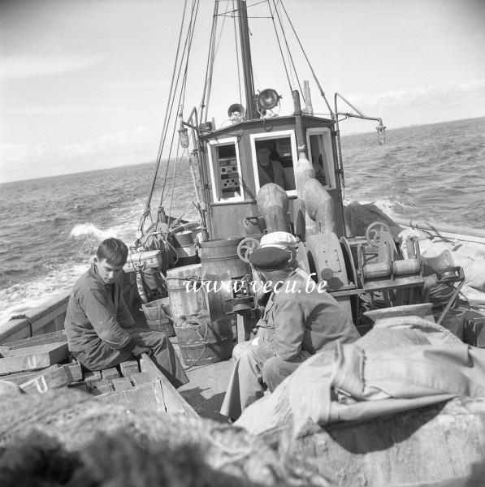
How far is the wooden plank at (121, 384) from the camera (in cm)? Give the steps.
Edge pixels: (111, 384), (133, 384)
Physical size ≈ 15.9 cm
Size in pixels = 133 - 111 = 22 px
Focal length ≈ 550 px
Depth = focal length * physical size / size in pixels = 550 * 15.9 / 22 = 397.5 cm
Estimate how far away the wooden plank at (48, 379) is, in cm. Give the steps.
Edge pixels: (19, 387), (70, 373)
Physical size ≈ 38.8 cm
Size in pixels = sqrt((70 - 19)^2 + (387 - 373)^2) = 53 px
Depth = focal length * physical size / size in pixels = 550 * 38.8 / 53 = 402.6 cm
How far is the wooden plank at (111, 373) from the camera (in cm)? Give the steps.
Edge pixels: (100, 374), (119, 372)
Physical size ≈ 14.9 cm
Size in pixels = sqrt((119 - 100)^2 + (374 - 372)^2) = 19 px
Depth = focal length * physical size / size in pixels = 550 * 14.9 / 19 = 431.3 cm
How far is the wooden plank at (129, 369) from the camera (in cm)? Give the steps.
Edge pixels: (120, 371), (139, 365)
Physical size ≈ 15.7 cm
Size in pixels = sqrt((139 - 120)^2 + (371 - 365)^2) = 20 px
Depth = focal length * physical size / size in pixels = 550 * 15.7 / 20 = 431.8 cm
